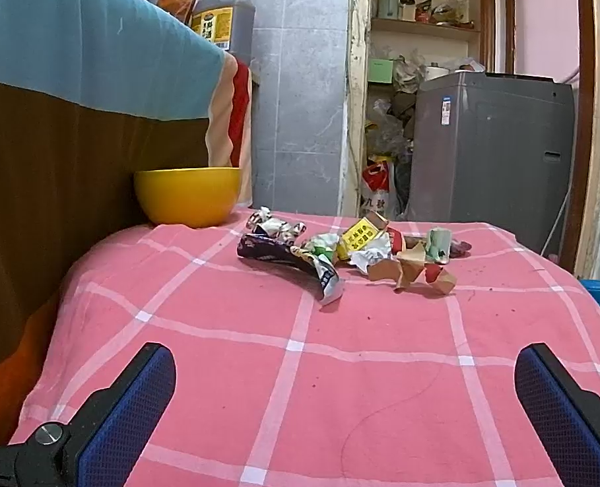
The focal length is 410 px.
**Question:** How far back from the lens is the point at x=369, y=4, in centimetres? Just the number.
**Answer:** 85.0

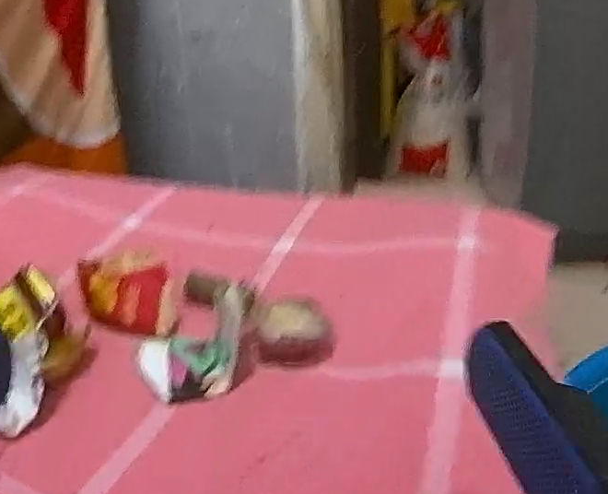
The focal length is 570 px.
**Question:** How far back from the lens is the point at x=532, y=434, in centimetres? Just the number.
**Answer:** 8.8

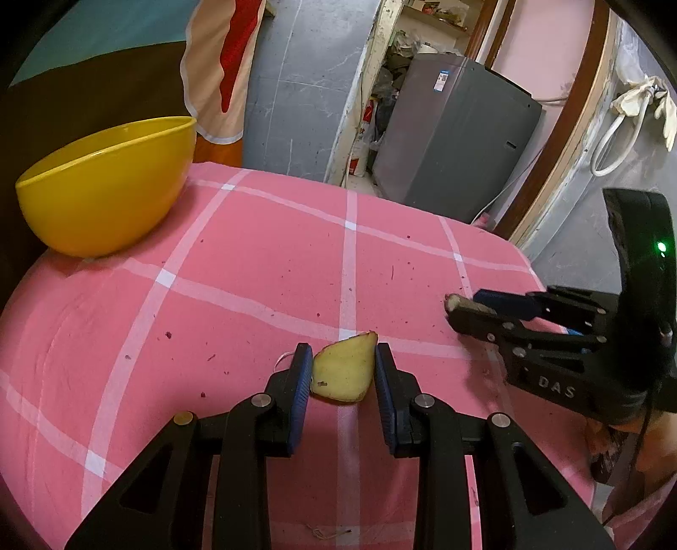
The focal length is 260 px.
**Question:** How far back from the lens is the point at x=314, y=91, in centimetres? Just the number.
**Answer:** 44.4

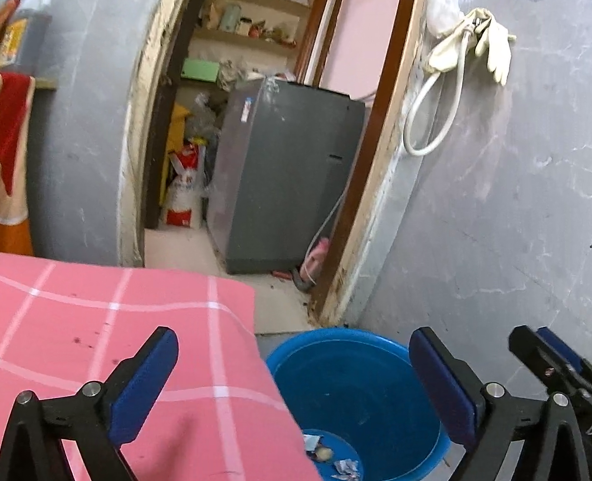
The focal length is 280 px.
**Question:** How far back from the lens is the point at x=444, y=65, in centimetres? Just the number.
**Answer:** 56.4

